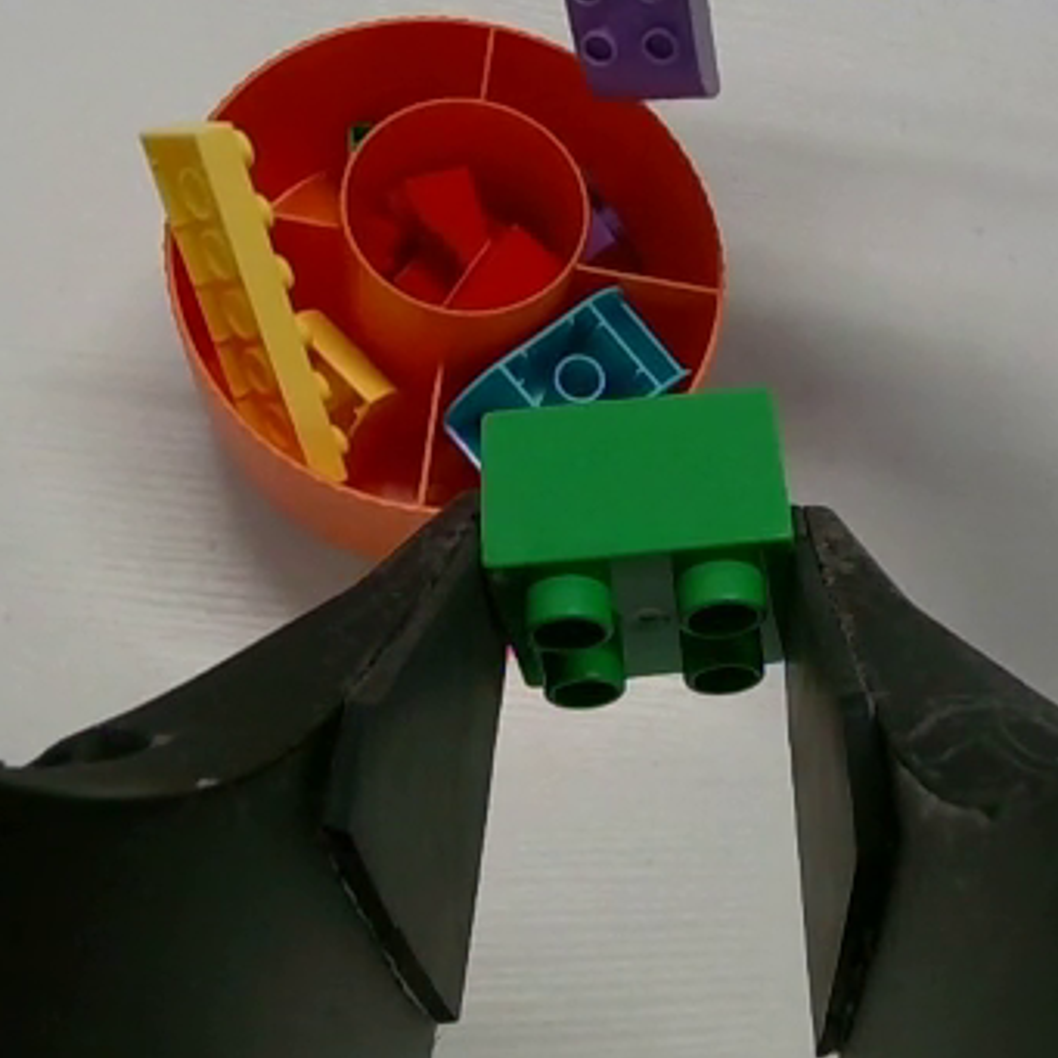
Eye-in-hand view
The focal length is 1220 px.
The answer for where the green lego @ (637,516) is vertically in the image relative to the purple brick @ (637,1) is down.
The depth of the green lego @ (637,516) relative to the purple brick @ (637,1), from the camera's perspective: closer.
